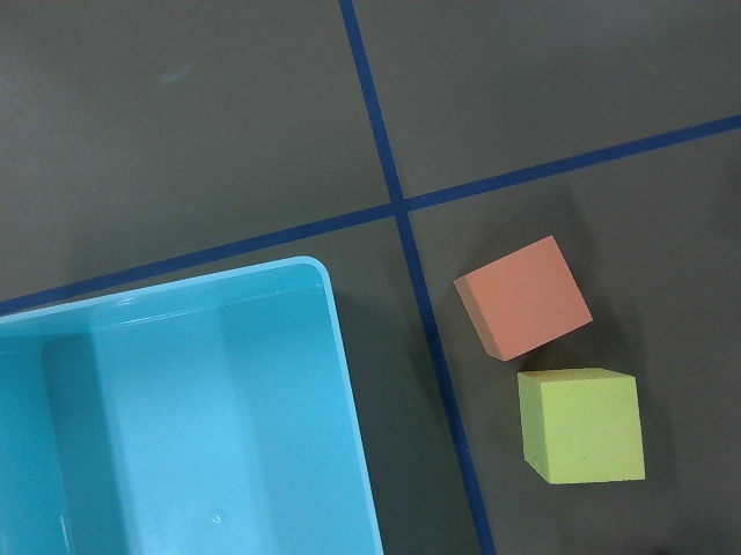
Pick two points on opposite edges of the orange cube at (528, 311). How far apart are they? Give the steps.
Physical size ≈ 6.1 cm
Opposite edges: (503, 258), (543, 344)
Apparent size = √((543 − 503)² + (344 − 258)²) = 95 px
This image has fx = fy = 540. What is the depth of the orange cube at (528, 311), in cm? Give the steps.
Depth = focal length × physical size ÷ apparent size = 540 × 6.1 ÷ 95 = 34.7 cm
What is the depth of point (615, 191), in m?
0.406
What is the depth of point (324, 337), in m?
0.404
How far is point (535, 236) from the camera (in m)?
0.406
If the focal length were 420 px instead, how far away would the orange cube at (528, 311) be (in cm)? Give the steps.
Depth = focal length × physical size ÷ apparent size = 420 × 6.1 ÷ 95 = 27.0 cm
